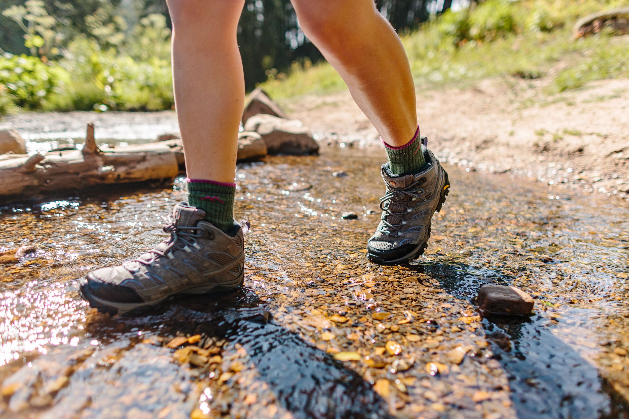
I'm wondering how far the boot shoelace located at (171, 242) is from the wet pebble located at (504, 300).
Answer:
21.1 inches
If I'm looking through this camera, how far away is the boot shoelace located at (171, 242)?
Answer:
28.7 inches
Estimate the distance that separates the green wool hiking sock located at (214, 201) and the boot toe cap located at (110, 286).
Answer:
7.9 inches
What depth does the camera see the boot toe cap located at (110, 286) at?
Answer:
26.1 inches
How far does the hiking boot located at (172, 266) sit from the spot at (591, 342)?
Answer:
24.7 inches
